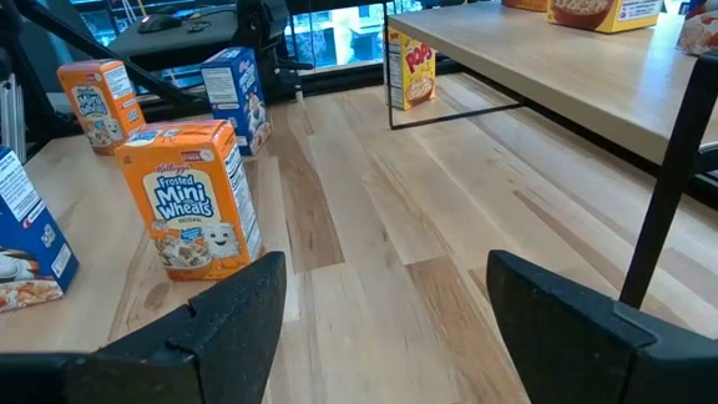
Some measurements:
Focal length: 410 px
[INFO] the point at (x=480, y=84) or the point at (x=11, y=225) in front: point at (x=11, y=225)
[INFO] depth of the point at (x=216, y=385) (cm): 6.7
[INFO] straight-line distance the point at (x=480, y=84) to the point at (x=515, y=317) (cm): 66.3
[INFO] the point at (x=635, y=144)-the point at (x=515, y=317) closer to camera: point at (x=515, y=317)
